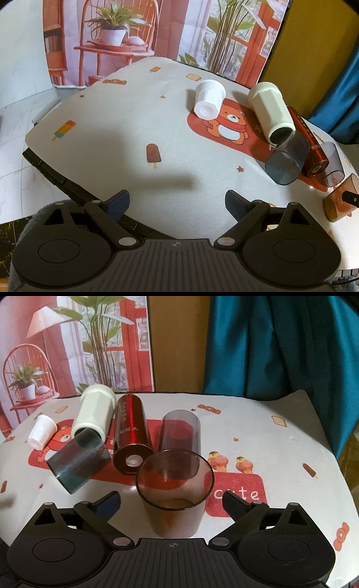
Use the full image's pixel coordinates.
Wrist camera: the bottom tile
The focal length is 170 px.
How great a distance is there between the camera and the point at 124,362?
60.7 cm

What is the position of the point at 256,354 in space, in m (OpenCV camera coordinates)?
(0.210, -0.244, 0.324)

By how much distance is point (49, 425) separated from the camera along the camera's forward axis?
314mm

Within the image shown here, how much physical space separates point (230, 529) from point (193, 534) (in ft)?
0.414

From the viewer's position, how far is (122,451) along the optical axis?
229mm

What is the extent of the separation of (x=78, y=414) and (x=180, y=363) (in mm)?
390

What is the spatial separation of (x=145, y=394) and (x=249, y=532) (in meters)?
0.477

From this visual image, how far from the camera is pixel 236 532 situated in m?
0.062

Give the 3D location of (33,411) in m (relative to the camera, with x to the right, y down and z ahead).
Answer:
(-0.817, -0.246, 0.712)

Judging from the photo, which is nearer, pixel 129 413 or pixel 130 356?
pixel 129 413

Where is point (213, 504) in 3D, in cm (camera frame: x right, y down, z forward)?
(5.7, 7.0, 21.7)

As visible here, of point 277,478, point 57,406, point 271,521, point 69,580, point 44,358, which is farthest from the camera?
point 44,358

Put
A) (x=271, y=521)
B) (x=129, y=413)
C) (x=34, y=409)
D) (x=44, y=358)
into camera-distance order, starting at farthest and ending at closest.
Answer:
1. (x=34, y=409)
2. (x=44, y=358)
3. (x=129, y=413)
4. (x=271, y=521)

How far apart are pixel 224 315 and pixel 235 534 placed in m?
0.438

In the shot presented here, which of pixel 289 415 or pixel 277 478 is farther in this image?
pixel 289 415

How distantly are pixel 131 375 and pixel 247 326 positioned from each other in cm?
51.2

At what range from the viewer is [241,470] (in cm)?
25.6

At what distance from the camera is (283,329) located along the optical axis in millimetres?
224

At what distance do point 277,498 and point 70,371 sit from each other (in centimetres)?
87.4

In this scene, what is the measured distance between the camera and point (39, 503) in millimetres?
211

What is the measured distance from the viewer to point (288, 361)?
0.950 feet

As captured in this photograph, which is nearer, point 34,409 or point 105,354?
point 105,354

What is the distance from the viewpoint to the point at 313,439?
30.4 centimetres
